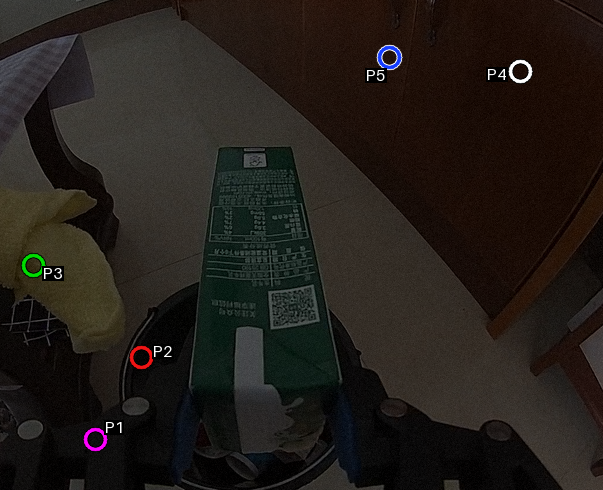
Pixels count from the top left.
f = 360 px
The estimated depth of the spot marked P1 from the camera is 5.7 cm.
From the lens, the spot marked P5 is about 61.4 cm away.
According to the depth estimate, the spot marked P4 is 38.9 cm from the camera.
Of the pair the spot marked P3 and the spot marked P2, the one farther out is the spot marked P2.
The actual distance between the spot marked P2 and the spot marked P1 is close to 32.6 cm.
